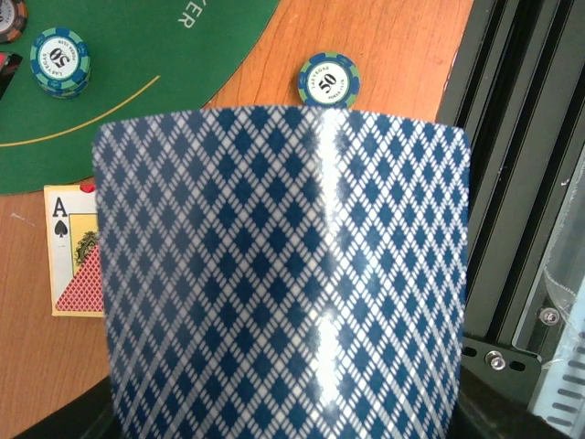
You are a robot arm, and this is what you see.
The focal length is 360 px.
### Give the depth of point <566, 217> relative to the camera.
Approximately 24.5cm

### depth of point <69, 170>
Approximately 25.7cm

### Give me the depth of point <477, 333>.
Approximately 25.6cm

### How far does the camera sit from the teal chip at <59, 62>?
Approximately 23.8cm

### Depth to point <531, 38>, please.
Approximately 23.8cm

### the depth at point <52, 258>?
Approximately 24.4cm

